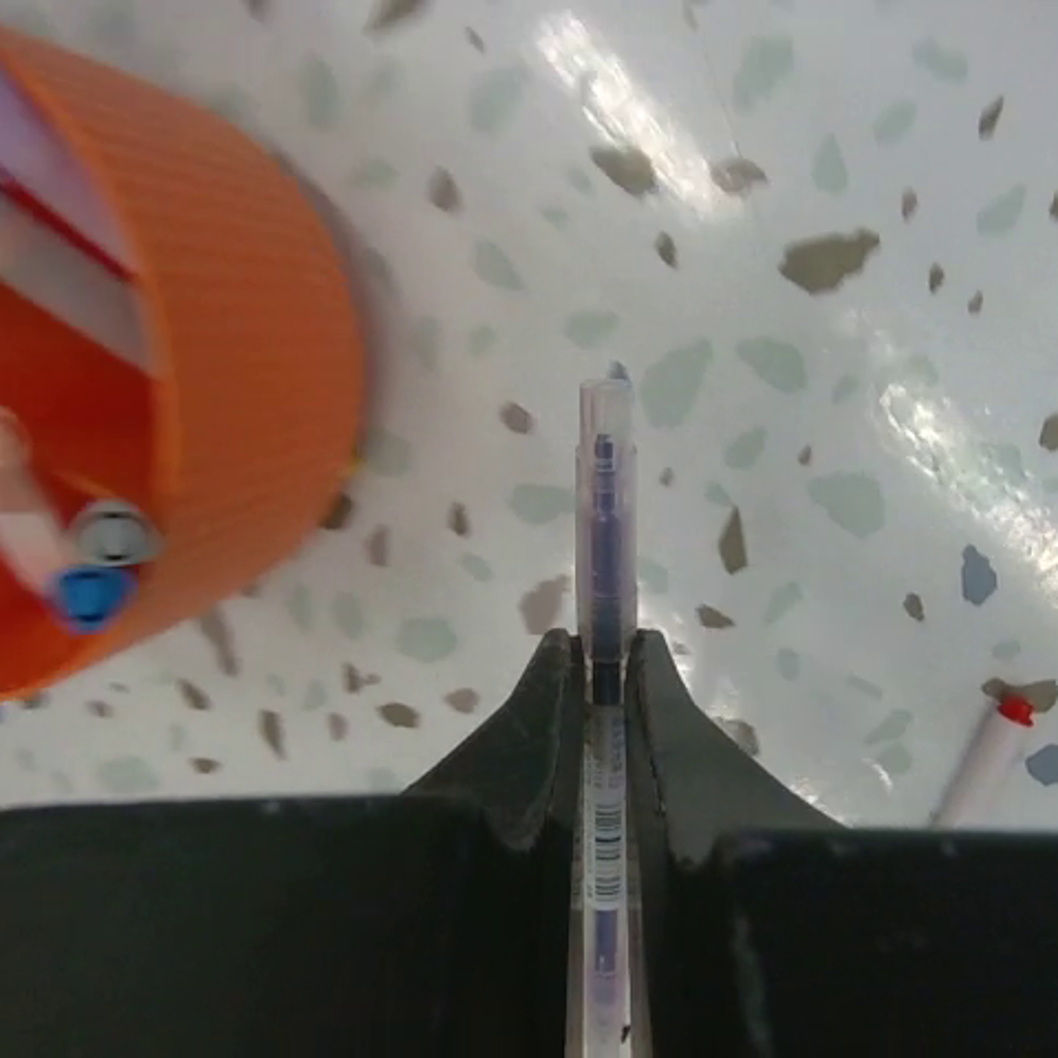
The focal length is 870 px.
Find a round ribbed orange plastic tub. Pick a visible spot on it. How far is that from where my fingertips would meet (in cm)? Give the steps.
Where the fingertips would meet: pixel (606, 646), depth ≈ 14.9 cm
Round ribbed orange plastic tub: pixel (179, 397), depth ≈ 16.4 cm
Forward = object depth − fingertip depth = 16.4 − 14.9 = 1.5 cm
Right of the fingertips ≈ -8.1 cm
Down from the fingertips ≈ -4.5 cm
Straight-line distance = √(forward² + right² + down²) = √(1.5² + (-8.1)² + (-4.5)²) = 9.4 cm
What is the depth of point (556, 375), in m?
0.24
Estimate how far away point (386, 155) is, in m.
0.24
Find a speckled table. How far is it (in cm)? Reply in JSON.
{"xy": [884, 331], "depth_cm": 22.3}
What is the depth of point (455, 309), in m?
0.25
